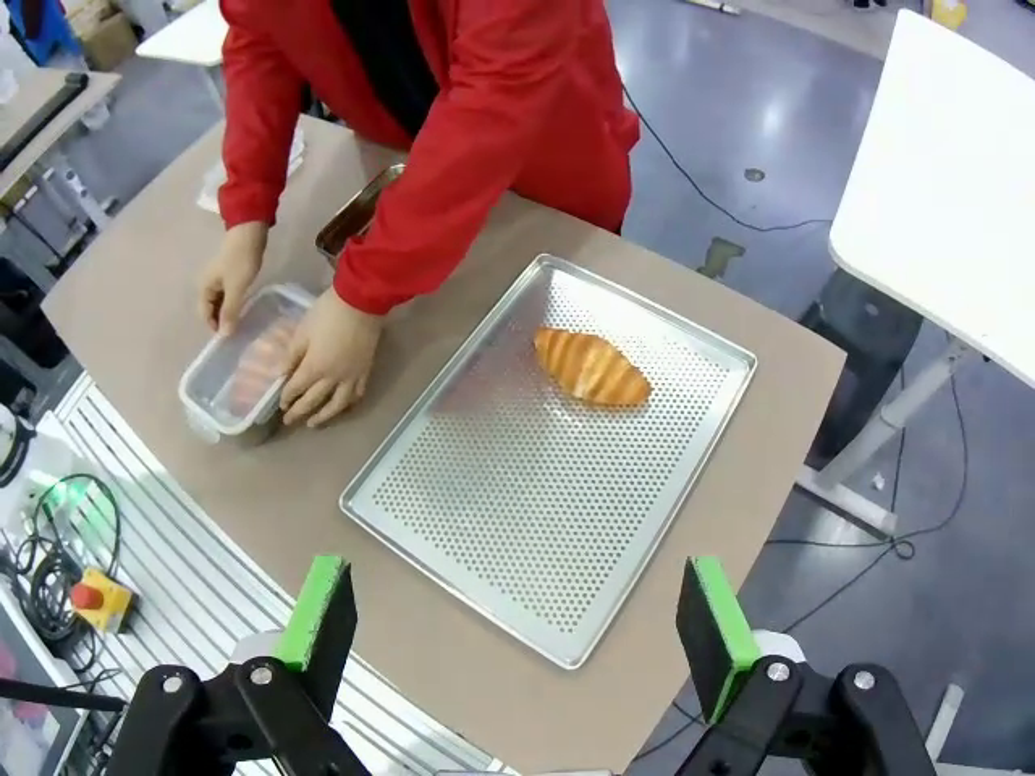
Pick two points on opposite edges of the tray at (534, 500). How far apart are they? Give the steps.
Actual size ≈ 30.7 cm
Edges: (443, 369), (670, 521)
Apparent size = √((670 − 443)² + (521 − 369)²) = 273 px
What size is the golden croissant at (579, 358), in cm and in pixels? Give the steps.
Actual size ≈ 13.1 cm
Edges: (545, 327), (629, 405)
Apparent size = √((629 − 545)² + (405 − 327)²) = 115 px
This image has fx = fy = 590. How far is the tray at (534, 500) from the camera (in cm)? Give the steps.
Distance = focal length × actual size / apparent size = 590 × 30.7 / 273 = 66.3 cm
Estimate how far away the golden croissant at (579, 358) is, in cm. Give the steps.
Distance = focal length × actual size / apparent size = 590 × 13.1 / 115 = 67.2 cm
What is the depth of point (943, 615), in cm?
124.4
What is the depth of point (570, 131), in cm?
68.5
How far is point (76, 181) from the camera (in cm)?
139.5
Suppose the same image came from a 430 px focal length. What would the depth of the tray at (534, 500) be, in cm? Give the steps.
Distance = focal length × actual size / apparent size = 430 × 30.7 / 273 = 48.4 cm
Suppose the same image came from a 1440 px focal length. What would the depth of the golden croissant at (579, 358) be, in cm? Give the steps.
Distance = focal length × actual size / apparent size = 1440 × 13.1 / 115 = 164.0 cm
